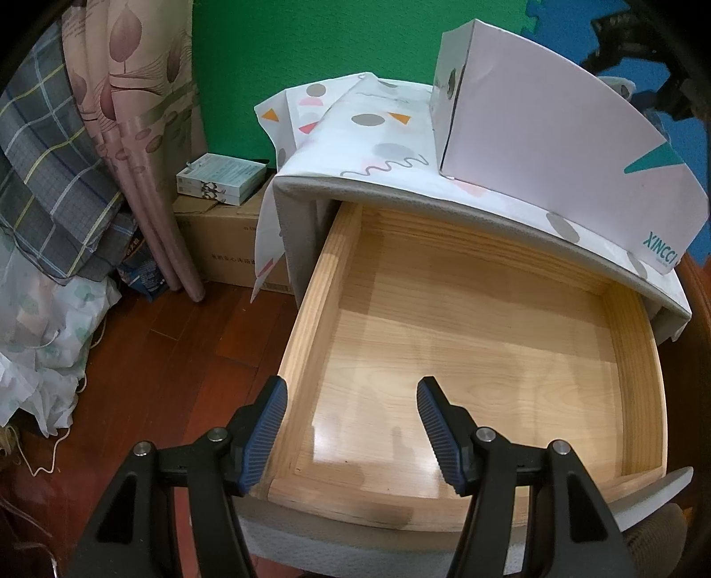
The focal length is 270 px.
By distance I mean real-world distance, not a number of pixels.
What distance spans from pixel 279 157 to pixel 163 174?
7.55 inches

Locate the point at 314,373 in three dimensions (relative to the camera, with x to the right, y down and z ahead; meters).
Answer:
(-0.026, 0.048, 0.188)

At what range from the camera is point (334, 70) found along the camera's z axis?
0.353 meters

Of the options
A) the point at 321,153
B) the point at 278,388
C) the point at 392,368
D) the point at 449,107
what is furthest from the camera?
the point at 392,368

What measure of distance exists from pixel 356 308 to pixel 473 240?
154 millimetres

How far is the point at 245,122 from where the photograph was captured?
1.474ft

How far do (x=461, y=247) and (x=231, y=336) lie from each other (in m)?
0.492

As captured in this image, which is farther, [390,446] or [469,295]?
[469,295]

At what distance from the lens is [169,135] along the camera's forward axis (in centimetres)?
33.6

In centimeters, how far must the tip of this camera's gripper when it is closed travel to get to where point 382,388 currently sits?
9.3

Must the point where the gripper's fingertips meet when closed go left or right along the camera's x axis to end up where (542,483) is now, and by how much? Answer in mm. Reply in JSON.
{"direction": "right", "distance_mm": 58}

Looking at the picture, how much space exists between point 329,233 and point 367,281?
0.075 metres

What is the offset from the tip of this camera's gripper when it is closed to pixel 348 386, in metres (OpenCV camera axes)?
(-0.002, 0.030, 0.083)

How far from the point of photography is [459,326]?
248 mm

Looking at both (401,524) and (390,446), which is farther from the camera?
(390,446)

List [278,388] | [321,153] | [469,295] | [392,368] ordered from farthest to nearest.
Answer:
1. [469,295]
2. [392,368]
3. [321,153]
4. [278,388]

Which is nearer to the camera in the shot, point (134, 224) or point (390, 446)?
point (390, 446)

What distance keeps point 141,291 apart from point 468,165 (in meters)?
0.765

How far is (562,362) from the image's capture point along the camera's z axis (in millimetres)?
228

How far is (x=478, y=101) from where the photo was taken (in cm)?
10.6

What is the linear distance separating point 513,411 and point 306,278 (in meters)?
0.224

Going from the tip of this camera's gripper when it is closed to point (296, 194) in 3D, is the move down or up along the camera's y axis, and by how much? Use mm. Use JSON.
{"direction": "up", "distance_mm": 103}

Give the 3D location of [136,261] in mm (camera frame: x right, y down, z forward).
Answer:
(-511, -106, 498)

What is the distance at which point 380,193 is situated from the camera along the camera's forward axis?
0.145 m

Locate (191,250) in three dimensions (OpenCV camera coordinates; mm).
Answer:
(-358, -124, 531)

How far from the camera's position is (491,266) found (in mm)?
290

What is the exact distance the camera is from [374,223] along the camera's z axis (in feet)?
0.957
